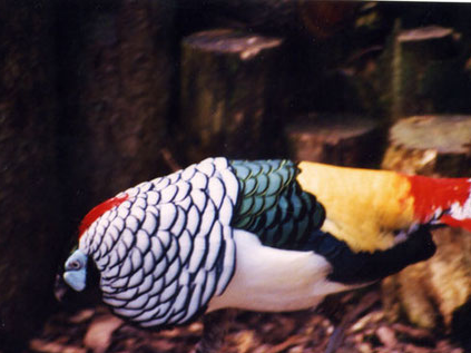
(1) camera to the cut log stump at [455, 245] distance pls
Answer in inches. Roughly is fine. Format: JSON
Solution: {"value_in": 46}
